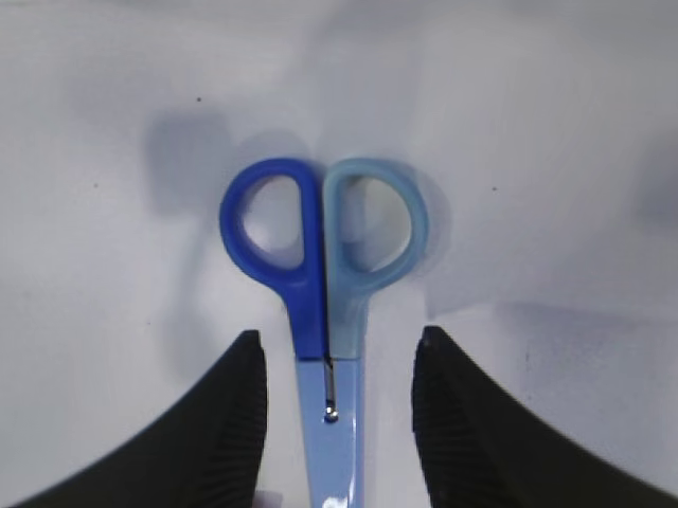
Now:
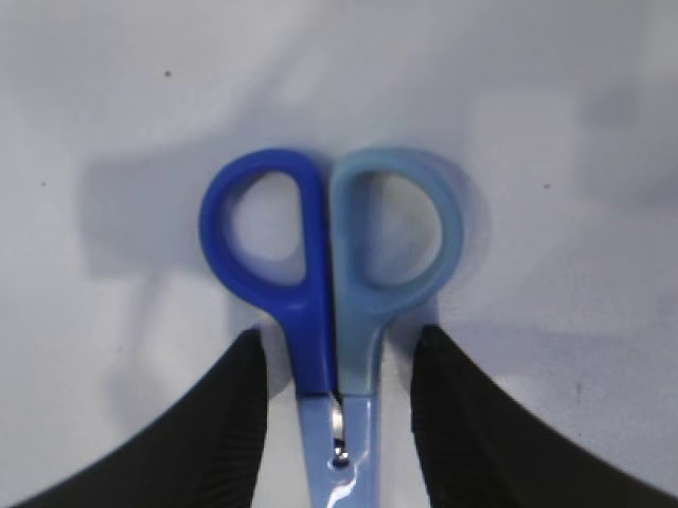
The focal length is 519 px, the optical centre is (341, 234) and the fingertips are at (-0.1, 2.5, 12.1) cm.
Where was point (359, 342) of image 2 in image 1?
[347, 315]
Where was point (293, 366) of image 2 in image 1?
[293, 335]
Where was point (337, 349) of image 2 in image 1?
[328, 321]
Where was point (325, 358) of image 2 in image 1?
[319, 328]
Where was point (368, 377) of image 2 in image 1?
[354, 344]
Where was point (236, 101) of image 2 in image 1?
[250, 119]
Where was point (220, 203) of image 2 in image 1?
[237, 201]
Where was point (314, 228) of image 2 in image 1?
[311, 221]
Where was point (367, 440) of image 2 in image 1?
[353, 398]
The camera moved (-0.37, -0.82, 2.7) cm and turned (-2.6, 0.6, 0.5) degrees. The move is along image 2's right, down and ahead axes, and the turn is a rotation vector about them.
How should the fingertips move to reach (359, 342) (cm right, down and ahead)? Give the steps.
In image 1: (347, 315)
Lens distortion: small
Corrected for the turn = (347, 315) rotated by (2.6, -0.6, -0.5) degrees = (342, 291)
Parallax in y = 291 - 342 = -51 px
Pixels from centre = 291 - 234 = 57 px
Depth = (focal length * move down - pixels from centre * move ahead) / parallax = (519 * (-0.82) - 57 * 2.7) / (-51) = (-425.58 - 153.9) / (-51) = -579.48 / (-51) = 11.4 cm
Right of the camera = (x - centre x) * depth / focal length = (359 - 341) * 11.4 / 519 = 0.4 cm
Down from the camera = (y - centre y) * depth / focal length = (342 - 234) * 11.4 / 519 = 2.4 cm
Offset = (right, down, depth) - fingertips = (0.4, 2.4, 11.4) - (-0.1, 2.5, 12.1) = (0.5, -0.1, -0.7) cm
Between the fingers? yes
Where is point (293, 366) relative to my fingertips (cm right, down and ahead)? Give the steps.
In image 1: (293, 335)
Lens distortion: small
Corrected for the turn = (293, 335) rotated by (2.6, -0.6, -0.5) degrees = (289, 311)
Parallax in y = 311 - 366 = -55 px
Pixels from centre = 311 - 234 = 77 px
Depth = (focal length * move down - pixels from centre * move ahead) / parallax = (519 * (-0.82) - 77 * 2.7) / (-55) = (-425.58 - 207.9) / (-55) = -633.48 / (-55) = 11.5 cm
Right of the camera = (x - centre x) * depth / focal length = (293 - 341) * 11.5 / 519 = -1.1 cm
Down from the camera = (y - centre y) * depth / focal length = (366 - 234) * 11.5 / 519 = 2.9 cm
Offset = (right, down, depth) - fingertips = (-1.1, 2.9, 11.5) - (-0.1, 2.5, 12.1) = (-1.0, 0.4, -0.6) cm
Between the fingers? yes
